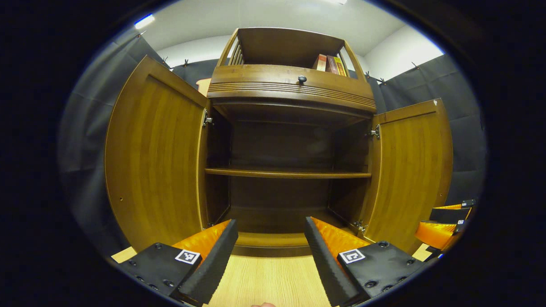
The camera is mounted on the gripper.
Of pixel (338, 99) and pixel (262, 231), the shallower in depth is pixel (338, 99).
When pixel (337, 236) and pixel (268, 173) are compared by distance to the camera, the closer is pixel (337, 236).
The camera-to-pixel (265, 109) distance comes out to 45.8 cm.
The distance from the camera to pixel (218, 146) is 51.6 cm.
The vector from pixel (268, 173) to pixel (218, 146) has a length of 25.1 cm.
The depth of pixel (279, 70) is 39.2 cm.
